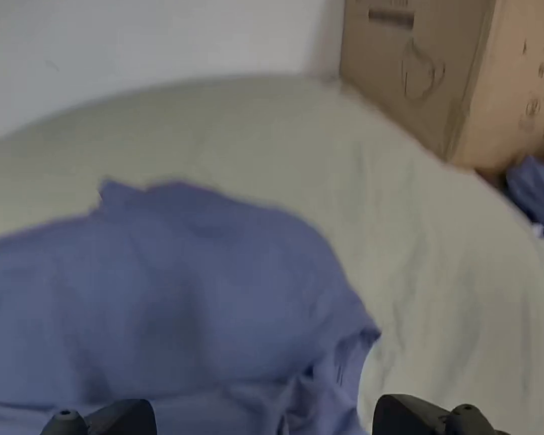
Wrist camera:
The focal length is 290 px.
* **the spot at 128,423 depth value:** 7.1 cm
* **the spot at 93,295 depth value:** 20.5 cm
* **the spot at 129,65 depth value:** 76.2 cm
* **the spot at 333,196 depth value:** 32.4 cm
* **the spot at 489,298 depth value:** 21.6 cm
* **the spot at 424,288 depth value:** 22.7 cm
